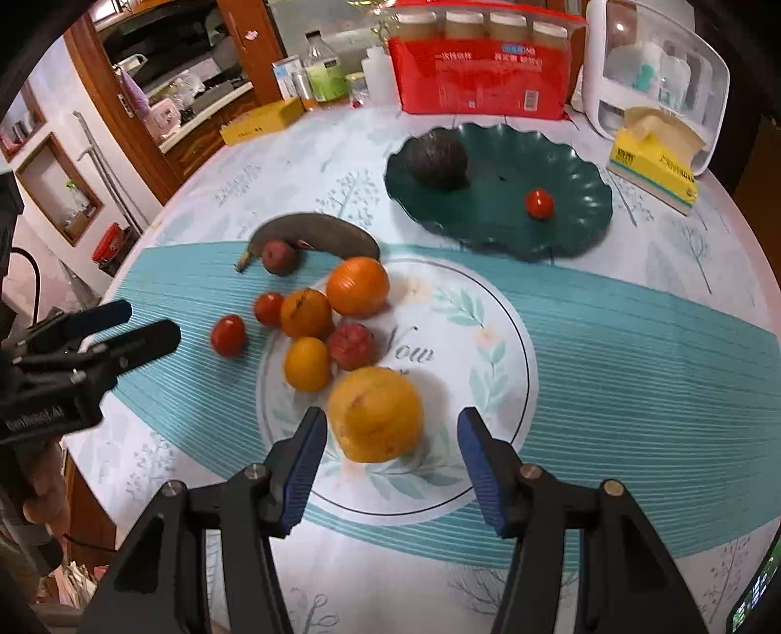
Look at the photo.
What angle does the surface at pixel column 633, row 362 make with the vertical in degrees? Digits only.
90
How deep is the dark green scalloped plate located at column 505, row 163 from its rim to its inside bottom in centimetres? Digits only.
1.9
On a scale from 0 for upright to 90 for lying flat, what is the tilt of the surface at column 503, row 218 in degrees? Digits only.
89
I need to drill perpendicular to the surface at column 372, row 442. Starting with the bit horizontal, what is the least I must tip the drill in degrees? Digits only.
42
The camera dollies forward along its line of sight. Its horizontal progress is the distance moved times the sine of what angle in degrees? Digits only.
33
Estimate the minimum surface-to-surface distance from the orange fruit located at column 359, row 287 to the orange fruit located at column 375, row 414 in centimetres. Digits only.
5.4
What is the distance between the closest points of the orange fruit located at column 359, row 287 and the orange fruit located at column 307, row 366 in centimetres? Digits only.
2.3
